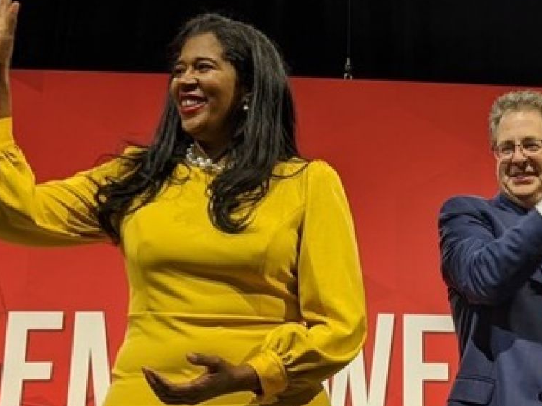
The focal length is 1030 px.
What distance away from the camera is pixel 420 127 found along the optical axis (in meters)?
4.86

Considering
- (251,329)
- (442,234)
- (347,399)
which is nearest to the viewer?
(251,329)

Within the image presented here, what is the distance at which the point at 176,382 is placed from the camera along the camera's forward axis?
135 cm

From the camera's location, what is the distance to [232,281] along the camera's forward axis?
4.84 feet

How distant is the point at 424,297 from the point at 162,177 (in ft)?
10.3

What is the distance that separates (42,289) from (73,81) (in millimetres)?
1003

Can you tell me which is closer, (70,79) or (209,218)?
(209,218)

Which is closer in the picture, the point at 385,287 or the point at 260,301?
the point at 260,301

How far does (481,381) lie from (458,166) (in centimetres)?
313

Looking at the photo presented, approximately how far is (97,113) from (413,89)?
1.49m

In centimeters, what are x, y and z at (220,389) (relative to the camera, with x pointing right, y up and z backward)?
(-7, -24, -132)

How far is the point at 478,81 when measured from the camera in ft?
17.0

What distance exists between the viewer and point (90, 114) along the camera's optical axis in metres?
4.93

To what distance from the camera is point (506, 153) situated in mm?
1920

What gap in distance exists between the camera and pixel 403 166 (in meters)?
4.80

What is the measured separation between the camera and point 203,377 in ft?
4.31

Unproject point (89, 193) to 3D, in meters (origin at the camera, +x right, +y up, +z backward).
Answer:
(-0.28, 0.01, -1.64)

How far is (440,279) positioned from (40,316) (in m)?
1.80

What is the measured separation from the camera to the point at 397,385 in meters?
4.49

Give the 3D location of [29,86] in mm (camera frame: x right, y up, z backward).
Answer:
(-1125, 544, -4962)

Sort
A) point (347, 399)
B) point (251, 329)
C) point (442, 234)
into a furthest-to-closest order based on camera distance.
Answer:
point (347, 399) → point (442, 234) → point (251, 329)

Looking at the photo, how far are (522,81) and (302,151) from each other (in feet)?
4.04

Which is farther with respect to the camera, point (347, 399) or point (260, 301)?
point (347, 399)
